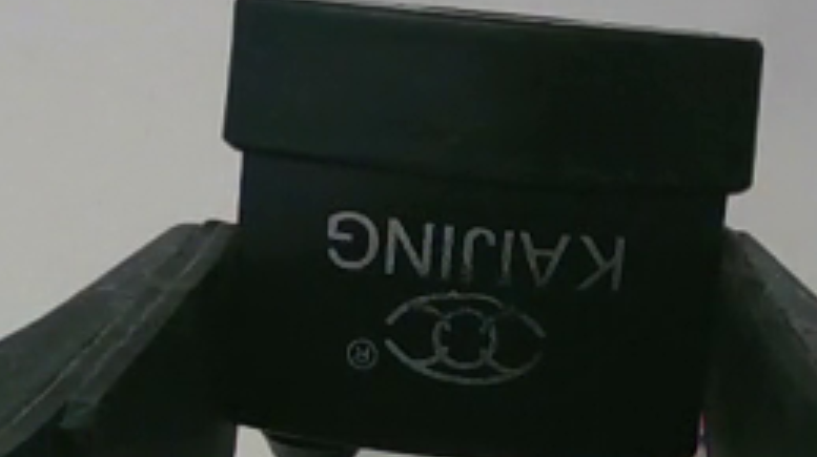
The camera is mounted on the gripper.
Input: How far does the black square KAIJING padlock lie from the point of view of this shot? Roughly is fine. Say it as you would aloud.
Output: Thirteen centimetres.
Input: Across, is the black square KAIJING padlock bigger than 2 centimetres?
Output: Yes.
